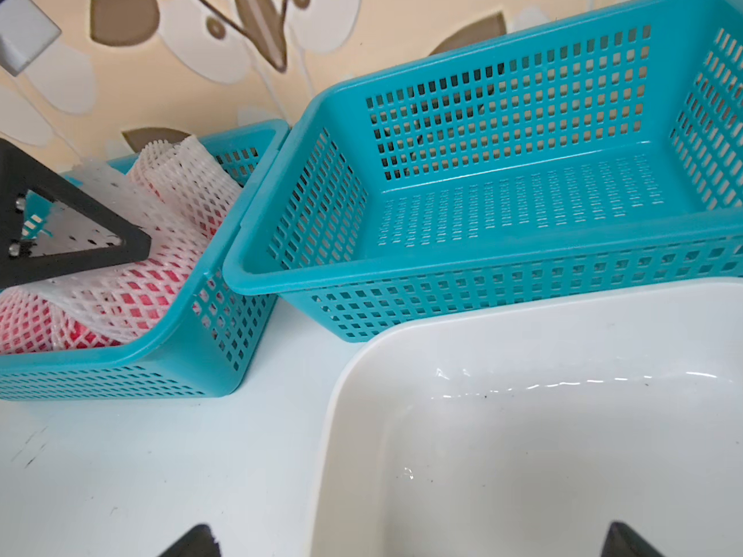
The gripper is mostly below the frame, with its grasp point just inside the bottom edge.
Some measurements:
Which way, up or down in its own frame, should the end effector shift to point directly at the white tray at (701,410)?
down
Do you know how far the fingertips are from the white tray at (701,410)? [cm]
20.5
